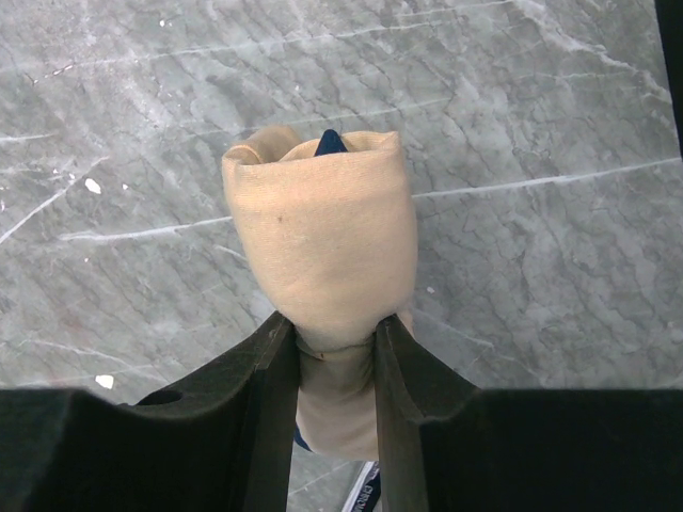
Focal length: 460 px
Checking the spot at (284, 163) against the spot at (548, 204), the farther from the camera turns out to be the spot at (548, 204).
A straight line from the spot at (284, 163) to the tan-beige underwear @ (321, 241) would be 2.0 cm long.
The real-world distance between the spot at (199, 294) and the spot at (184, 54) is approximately 11.4 cm.
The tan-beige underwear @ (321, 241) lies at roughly 10.8 cm from the camera.
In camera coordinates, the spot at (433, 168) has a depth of 21.7 cm.
